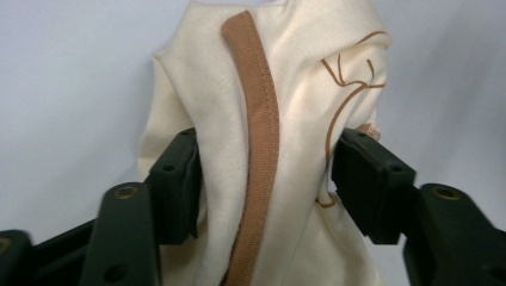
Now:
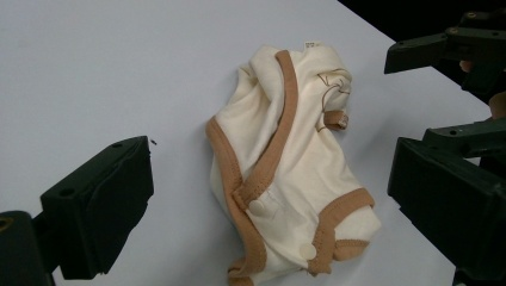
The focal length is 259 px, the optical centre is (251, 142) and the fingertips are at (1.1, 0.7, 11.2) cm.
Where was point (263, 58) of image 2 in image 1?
[194, 49]
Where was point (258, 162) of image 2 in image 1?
out of view
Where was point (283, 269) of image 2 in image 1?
out of view
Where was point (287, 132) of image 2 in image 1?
[251, 265]
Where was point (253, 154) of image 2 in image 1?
out of view
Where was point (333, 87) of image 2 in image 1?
[355, 93]
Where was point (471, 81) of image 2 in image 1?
out of view
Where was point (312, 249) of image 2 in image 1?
out of view
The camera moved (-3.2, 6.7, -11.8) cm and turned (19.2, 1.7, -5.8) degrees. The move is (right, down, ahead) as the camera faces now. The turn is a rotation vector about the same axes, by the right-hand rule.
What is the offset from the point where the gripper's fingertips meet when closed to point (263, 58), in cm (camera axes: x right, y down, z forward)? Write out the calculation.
Same point in image 1: (194, 49)
Lens distortion: small
With the camera's turn undone = (194, 49) rotated by (-19.2, -1.7, 5.8) degrees = (195, 134)
Shift in y = 134 - 58 = 76 px
Pixels from centre = 134 - 142 = -8 px
Depth = (focal length * move down - pixels from centre * move ahead) / shift = (259 * 6.7 - (-8) * (-11.8)) / 76 = (1735.3 - 94.4) / 76 = 1640.9 / 76 = 21.6 cm
Right of the camera = (x - centre x) * depth / focal length = (263 - 251) * 21.6 / 259 = 1.0 cm
Down from the camera = (y - centre y) * depth / focal length = (58 - 142) * 21.6 / 259 = -7.0 cm
Offset = (right, down, depth) - fingertips = (1.0, -7.0, 21.6) - (1.1, 0.7, 11.2) = (-0.1, -7.7, 10.4) cm
Between the fingers? no
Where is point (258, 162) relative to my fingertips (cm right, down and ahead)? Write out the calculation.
Same point in image 1: out of view, so can't triangulate
Depth by eye ≈ 15.1 cm
Right of the camera = (x - centre x) * depth / focal length = (258 - 251) * 15.1 / 259 = 0.4 cm
Down from the camera = (y - centre y) * depth / focal length = (162 - 142) * 15.1 / 259 = 1.2 cm
Offset = (right, down, depth) - fingertips = (0.4, 1.2, 15.1) - (1.1, 0.7, 11.2) = (-0.7, 0.5, 3.9) cm
Between the fingers? no
